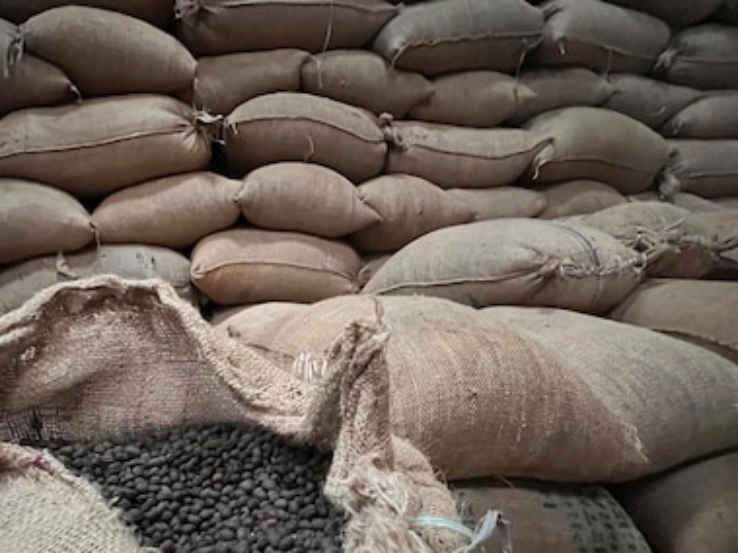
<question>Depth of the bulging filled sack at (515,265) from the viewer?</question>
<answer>173.0 centimetres</answer>
